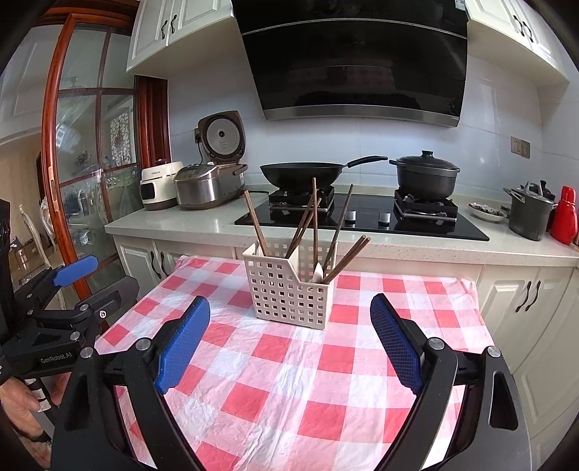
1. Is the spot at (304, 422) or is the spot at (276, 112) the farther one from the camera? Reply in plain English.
I'd go with the spot at (276, 112).
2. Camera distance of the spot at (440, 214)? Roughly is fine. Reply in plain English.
Approximately 25 inches.
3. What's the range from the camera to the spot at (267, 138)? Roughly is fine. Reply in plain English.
42 inches.
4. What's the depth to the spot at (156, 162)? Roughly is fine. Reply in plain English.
Estimated at 37 inches.
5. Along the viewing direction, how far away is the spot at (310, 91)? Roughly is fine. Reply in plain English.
Approximately 31 inches.
